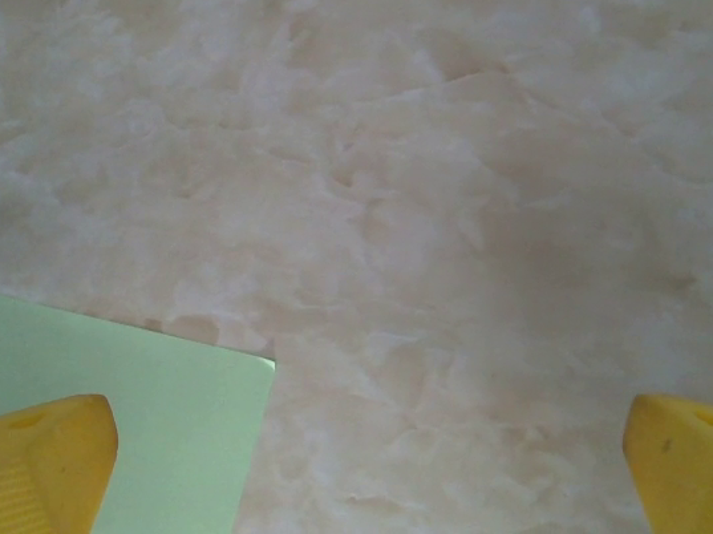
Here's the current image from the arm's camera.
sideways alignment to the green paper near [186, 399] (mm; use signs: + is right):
-82
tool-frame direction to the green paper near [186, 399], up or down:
down
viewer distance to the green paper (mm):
234
